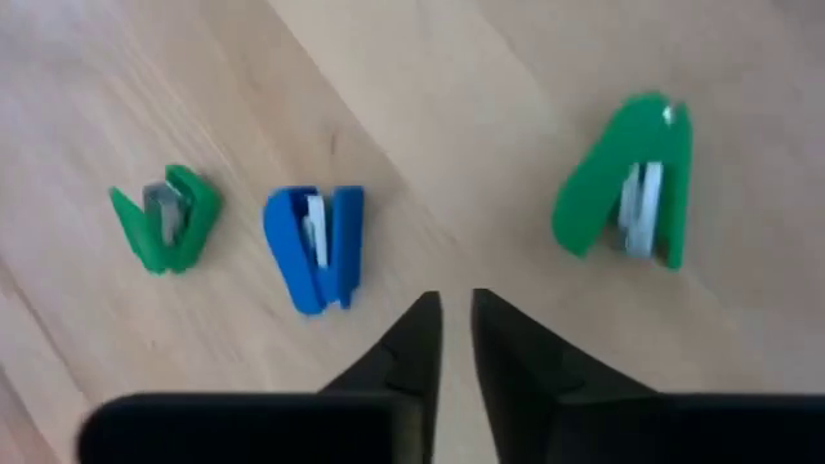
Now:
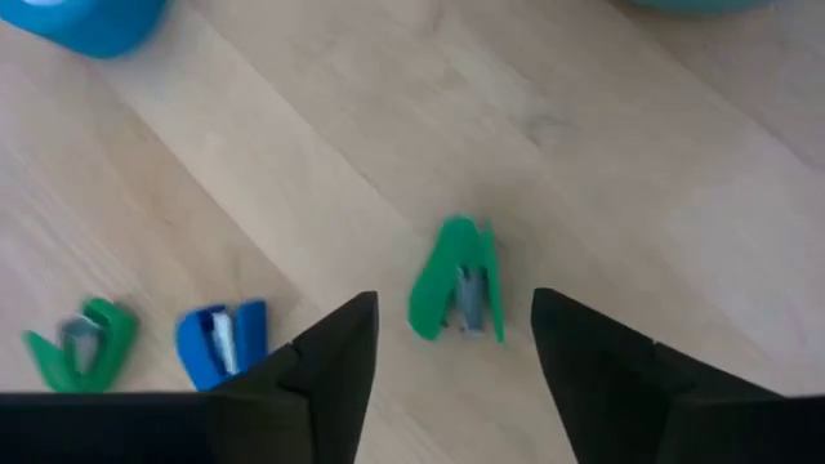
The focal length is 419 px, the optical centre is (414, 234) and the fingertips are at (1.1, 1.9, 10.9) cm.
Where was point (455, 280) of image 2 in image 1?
[627, 183]
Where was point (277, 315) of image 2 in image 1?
[376, 207]
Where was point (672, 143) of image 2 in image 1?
out of view
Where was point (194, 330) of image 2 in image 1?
[284, 213]
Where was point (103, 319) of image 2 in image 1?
[188, 190]
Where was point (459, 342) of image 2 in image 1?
[611, 261]
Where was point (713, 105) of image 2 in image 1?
out of view
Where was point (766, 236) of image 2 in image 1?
out of view
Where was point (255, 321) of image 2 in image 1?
[351, 211]
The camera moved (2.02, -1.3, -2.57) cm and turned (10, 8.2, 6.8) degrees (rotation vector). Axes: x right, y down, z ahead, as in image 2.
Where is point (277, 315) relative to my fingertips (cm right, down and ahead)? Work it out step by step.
In image 1: (376, 207)
Lens distortion: small
Without the rotation = (376, 207) rotated by (-10, -8.2, -6.8) degrees = (315, 289)
Parallax in x = 315 - 277 = 38 px
Pixels from centre = 315 - 414 = -99 px
Depth = (focal length * move right - pixels from centre * move ahead) / parallax = (419 * 2.02 - (-99) * (-2.57)) / 38 = (846.38 - 254.43) / 38 = 591.95 / 38 = 15.6 cm
Right of the camera = (x - centre x) * depth / focal length = (277 - 414) * 15.6 / 419 = -5.1 cm
Down from the camera = (y - centre y) * depth / focal length = (315 - 234) * 15.6 / 419 = 3.0 cm
From the fingertips = (right, down, depth) - fingertips = (-5.1, 3.0, 15.6) - (1.1, 1.9, 10.9) = (-6.2, 1.1, 4.7) cm
Is that point where the fingertips would close? no
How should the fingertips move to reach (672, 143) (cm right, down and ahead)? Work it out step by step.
In image 1: out of view, so can't triangulate
Depth by eye ~ 12.7 cm
Right of the camera = (x - centre x) * depth / focal length = (672 - 414) * 12.7 / 419 = 7.8 cm
Down from the camera = (y - centre y) * depth / focal length = (143 - 234) * 12.7 / 419 = -2.8 cm
From the fingertips = (right, down, depth) - fingertips = (7.8, -2.8, 12.7) - (1.1, 1.9, 10.9) = (6.7, -4.7, 1.8) cm
Is that point where the fingertips would close? no
